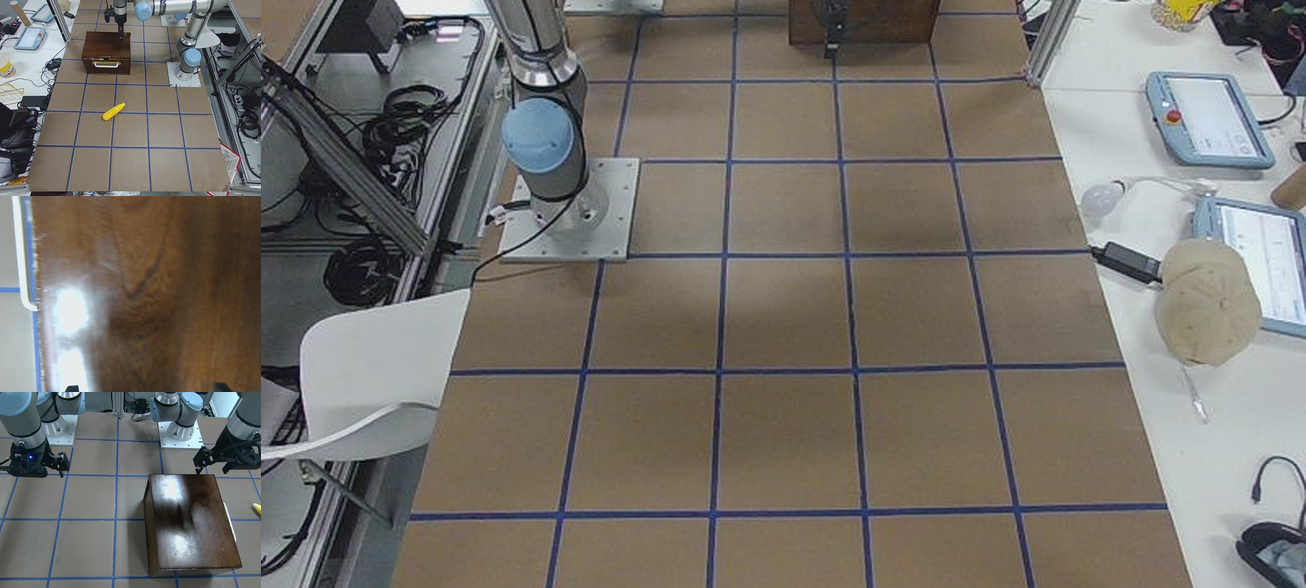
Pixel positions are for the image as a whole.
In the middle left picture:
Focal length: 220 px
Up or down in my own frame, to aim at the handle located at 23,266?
up

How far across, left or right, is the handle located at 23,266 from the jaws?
149 millimetres left

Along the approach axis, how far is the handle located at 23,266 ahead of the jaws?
134 millimetres

